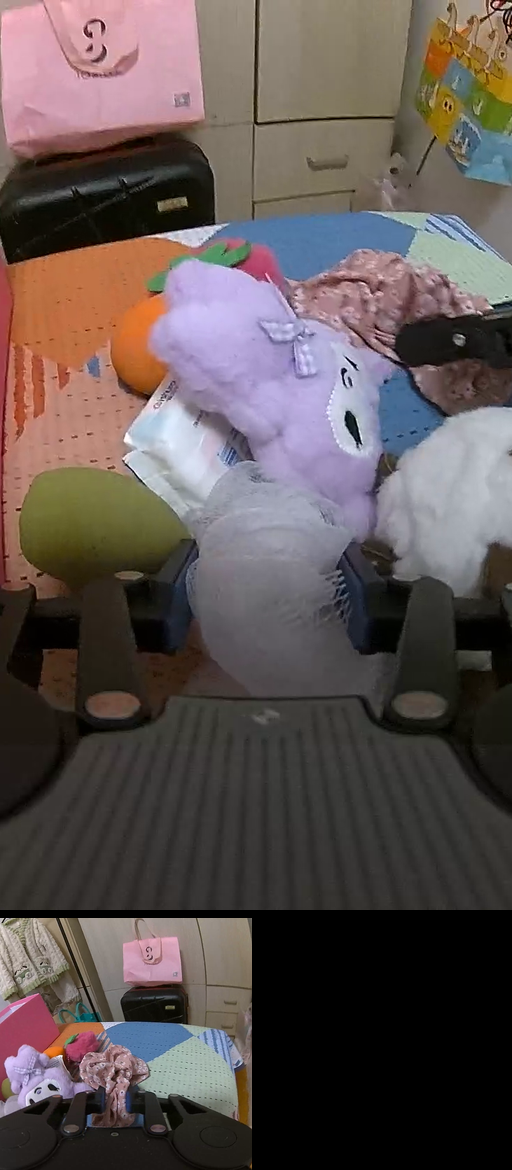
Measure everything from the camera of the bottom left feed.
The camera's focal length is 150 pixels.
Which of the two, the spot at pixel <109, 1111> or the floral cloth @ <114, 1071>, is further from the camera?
The floral cloth @ <114, 1071>.
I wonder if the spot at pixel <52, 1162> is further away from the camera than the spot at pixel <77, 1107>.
Nope.
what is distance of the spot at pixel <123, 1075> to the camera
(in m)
0.132 meters.
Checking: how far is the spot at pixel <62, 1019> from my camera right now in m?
1.047 meters.
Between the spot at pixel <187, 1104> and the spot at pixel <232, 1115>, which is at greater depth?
The spot at pixel <232, 1115>.
